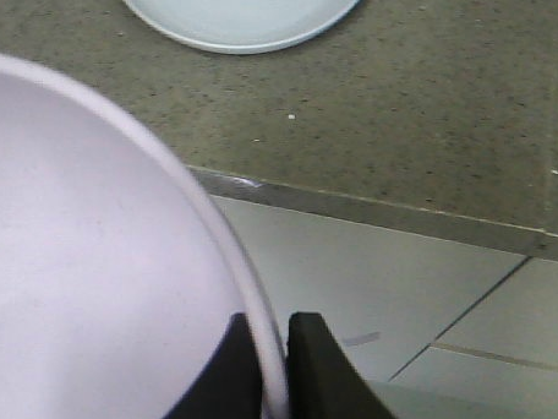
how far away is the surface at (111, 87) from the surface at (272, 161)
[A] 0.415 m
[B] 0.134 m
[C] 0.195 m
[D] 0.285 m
B
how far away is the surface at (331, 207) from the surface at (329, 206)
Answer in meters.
0.002 m
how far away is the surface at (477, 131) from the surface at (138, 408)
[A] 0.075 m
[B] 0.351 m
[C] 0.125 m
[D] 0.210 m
B
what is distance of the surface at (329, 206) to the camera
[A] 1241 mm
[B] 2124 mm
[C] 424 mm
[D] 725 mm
C
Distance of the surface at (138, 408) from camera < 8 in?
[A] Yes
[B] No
A
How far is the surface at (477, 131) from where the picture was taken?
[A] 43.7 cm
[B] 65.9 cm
A
